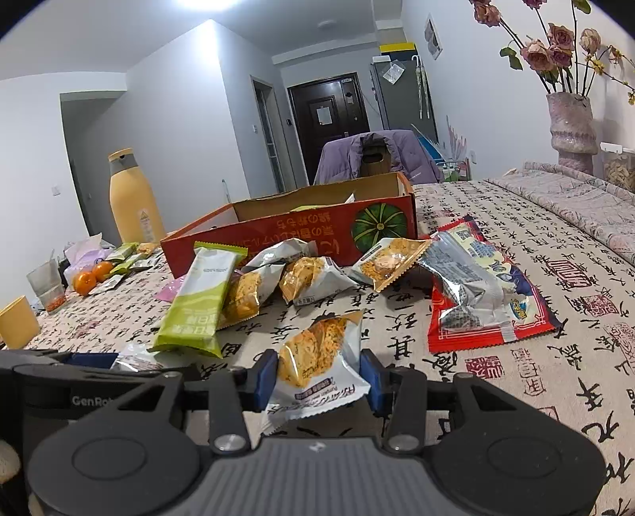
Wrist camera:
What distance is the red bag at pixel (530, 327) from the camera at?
The z-distance from the camera to the red bag at pixel (530, 327) is 16.1 centimeters.
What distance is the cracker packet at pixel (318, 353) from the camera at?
The z-distance from the camera to the cracker packet at pixel (318, 353) is 13.3 centimeters.
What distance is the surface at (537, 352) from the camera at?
The z-distance from the camera to the surface at (537, 352) is 14.3 centimeters.
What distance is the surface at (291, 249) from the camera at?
The z-distance from the camera to the surface at (291, 249) is 28.4 centimeters.
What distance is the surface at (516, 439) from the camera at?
The z-distance from the camera to the surface at (516, 439) is 4.8 centimeters.
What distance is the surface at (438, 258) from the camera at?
The z-distance from the camera to the surface at (438, 258) is 21.5 centimeters.
